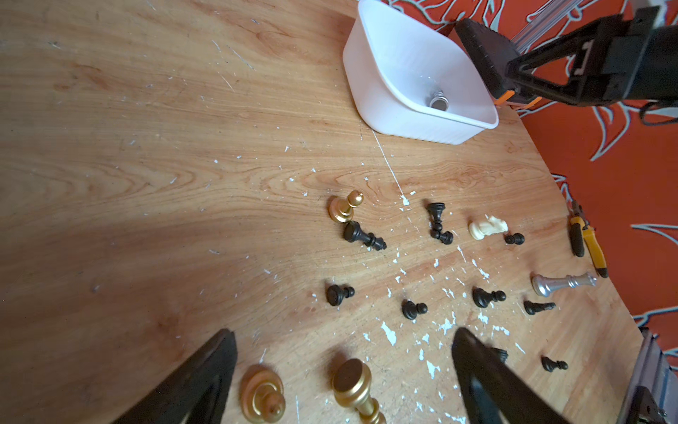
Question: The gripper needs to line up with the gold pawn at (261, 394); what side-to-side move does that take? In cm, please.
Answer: left 4.8 cm

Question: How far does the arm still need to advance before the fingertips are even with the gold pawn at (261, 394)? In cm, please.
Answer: 1.6 cm

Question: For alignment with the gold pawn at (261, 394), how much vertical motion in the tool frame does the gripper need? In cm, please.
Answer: down 6.9 cm

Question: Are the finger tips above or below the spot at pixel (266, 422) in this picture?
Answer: above

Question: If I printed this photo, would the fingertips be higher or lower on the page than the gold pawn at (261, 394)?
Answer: higher

